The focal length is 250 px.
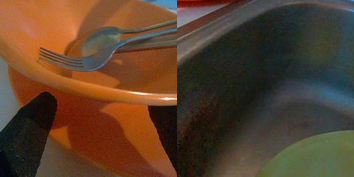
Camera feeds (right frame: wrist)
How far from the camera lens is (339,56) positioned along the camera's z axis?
377 millimetres

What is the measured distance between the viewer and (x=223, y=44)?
0.251 meters

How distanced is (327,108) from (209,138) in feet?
1.137

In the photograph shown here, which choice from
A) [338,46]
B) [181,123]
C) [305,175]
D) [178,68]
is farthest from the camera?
[338,46]

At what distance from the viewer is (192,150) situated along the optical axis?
2.90 inches

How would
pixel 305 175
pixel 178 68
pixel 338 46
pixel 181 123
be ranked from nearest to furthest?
pixel 181 123 → pixel 178 68 → pixel 305 175 → pixel 338 46

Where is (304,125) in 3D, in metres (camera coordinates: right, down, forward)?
(0.062, 0.059, 0.384)

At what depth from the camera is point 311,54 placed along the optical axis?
381 millimetres

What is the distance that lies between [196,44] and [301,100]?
23.6 cm

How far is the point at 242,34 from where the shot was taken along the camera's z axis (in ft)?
0.907

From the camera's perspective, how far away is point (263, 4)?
1.028 feet

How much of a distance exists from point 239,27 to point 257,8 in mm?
50

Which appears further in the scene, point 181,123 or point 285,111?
point 285,111

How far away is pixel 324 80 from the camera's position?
1.337ft

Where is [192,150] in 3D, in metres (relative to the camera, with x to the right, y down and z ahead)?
(-0.022, 0.018, 0.074)

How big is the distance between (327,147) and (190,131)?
30.4cm

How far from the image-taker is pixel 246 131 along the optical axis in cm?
34.4

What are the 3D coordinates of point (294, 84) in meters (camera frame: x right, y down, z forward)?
(0.048, -0.007, 0.407)

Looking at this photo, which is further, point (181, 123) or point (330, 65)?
point (330, 65)

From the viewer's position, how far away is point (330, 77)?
40.2cm

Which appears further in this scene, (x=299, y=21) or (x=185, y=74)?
(x=299, y=21)

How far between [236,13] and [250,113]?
14.2cm
